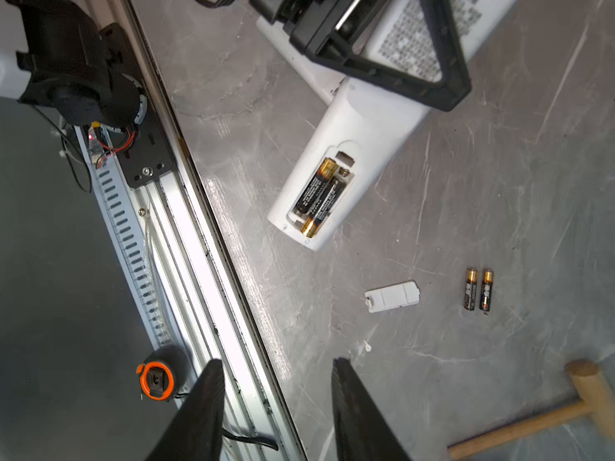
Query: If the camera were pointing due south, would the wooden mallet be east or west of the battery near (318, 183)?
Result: West
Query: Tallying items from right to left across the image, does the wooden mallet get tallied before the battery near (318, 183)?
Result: Yes
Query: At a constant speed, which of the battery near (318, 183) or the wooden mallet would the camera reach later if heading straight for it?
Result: The wooden mallet
